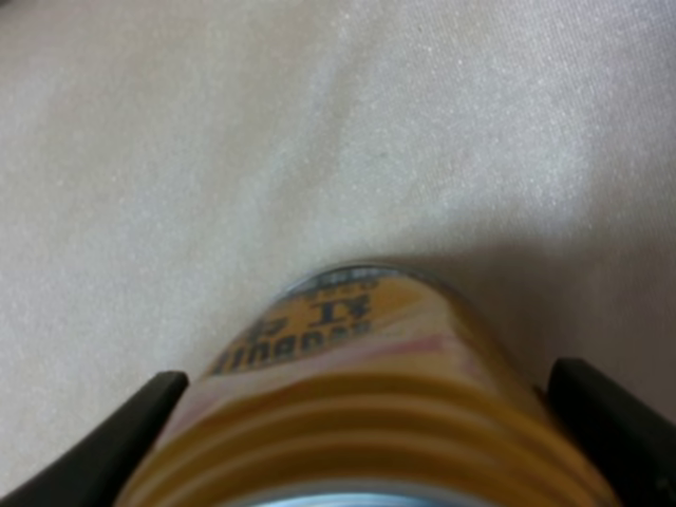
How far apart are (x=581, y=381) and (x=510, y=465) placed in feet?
0.111

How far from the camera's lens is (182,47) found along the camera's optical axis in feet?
0.467

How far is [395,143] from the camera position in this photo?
0.138m

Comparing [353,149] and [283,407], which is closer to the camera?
[283,407]

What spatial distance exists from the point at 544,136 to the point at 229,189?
0.069 metres

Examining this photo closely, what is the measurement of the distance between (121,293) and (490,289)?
83 millimetres

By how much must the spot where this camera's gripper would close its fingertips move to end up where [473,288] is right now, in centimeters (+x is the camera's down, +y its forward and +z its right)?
(-2.3, 1.5, 2.5)

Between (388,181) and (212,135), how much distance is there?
0.041m

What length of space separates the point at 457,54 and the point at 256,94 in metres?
0.044

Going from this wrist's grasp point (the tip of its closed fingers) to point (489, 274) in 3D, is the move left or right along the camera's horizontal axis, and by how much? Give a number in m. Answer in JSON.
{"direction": "right", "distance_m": 0.028}

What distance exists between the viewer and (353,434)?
82mm

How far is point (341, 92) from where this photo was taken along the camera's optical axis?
0.457 ft

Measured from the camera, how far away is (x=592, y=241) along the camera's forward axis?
135mm

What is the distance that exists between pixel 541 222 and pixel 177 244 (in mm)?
80

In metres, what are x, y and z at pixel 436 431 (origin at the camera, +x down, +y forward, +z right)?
(0.022, 0.081, 0.012)

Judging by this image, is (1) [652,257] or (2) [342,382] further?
(1) [652,257]

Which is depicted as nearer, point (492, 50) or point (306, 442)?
point (306, 442)

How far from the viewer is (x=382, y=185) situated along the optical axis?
139 mm

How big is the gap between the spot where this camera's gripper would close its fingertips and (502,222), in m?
0.050

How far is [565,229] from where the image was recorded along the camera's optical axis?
0.444 ft

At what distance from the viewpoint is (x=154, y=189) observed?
0.477 feet

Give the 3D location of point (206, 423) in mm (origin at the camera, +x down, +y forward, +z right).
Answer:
(22, 84, -18)

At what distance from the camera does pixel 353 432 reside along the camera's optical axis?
8.2cm

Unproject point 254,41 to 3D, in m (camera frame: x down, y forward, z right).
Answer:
(-0.047, 0.141, -0.020)
